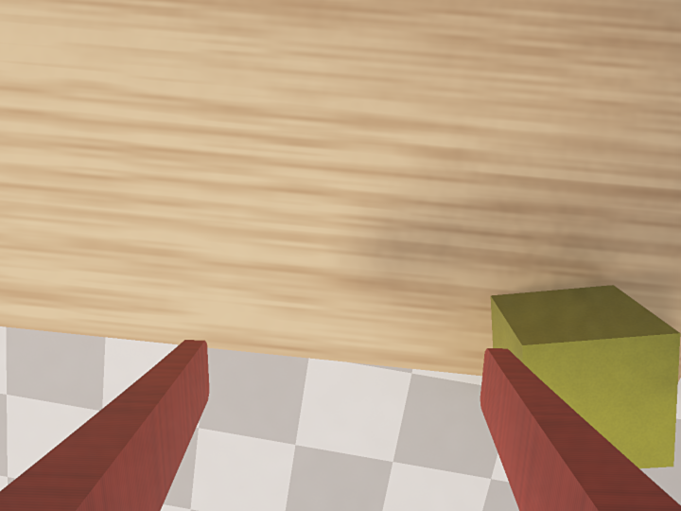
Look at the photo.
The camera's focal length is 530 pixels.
**Depth to the surface at (466, 128), please.**
Roughly 191 mm from the viewpoint.

**Not the pixel distance, the real one: how far is the block at (600, 362) from the surface at (160, 45)?**
Roughly 181 mm in a straight line.

**Roughly how far is the surface at (103, 1) from the surface at (304, 290) in the actual scene?**
Just about 126 mm.

**What is the depth value of the block at (600, 362)?**
Looks like 162 mm.

**Tell me the distance from the viewpoint to the surface at (670, 364).**
161 mm.

**What's the distance to the surface at (304, 290) from the camera position?**
Somewhere near 211 mm.

**Need depth of the surface at (485, 449) from the camera.**
227 mm.

**Please tell me the depth of the surface at (51, 282) as seen from the camera.**
Looks like 216 mm.

